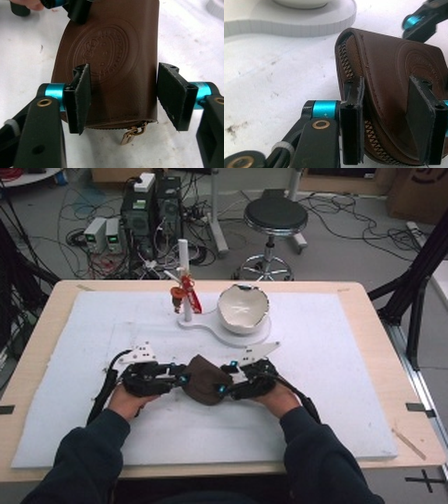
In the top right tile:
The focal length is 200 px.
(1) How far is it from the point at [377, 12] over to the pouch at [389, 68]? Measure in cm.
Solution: About 24.4 centimeters, straight-line.
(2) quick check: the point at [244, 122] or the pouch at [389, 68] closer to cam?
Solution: The closer one is the pouch at [389, 68].
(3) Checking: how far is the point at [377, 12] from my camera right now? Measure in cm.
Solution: 32.9 centimeters, roughly.
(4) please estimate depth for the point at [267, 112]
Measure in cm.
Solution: Maybe 15.9 centimeters.
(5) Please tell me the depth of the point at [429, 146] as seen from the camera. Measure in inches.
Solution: Approximately 2.8 inches.
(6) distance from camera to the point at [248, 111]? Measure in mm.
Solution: 158 millimeters from the camera.
